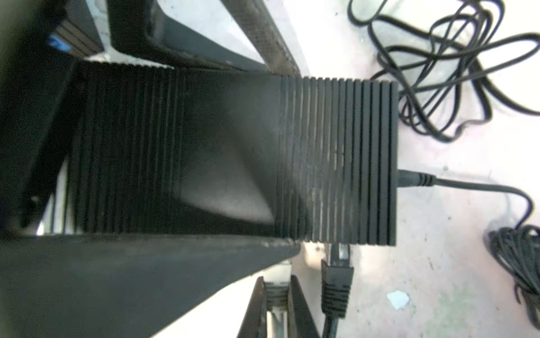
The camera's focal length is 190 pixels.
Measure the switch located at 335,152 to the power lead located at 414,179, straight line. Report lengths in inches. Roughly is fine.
2

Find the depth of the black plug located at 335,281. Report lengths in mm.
87

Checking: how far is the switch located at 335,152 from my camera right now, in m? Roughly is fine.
0.08

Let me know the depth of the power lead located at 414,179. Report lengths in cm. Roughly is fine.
10

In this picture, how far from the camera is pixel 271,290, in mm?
86

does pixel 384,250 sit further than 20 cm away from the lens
no

